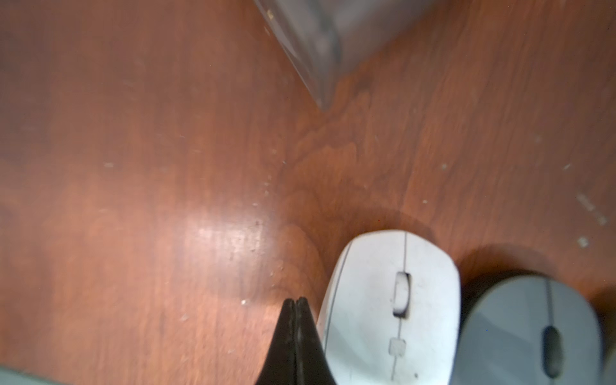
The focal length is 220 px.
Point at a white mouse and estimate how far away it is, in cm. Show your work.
Position in the image: (388, 324)
Edges: (321, 307), (460, 307)
Size in the image = 460 - 321 = 139 px
Real size: about 5.9 cm
Depth = focal length * real size / size in the image = 220 * 5.9 / 139 = 9.3 cm
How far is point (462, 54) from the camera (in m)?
0.099
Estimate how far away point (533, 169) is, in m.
0.104
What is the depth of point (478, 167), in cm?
10.6
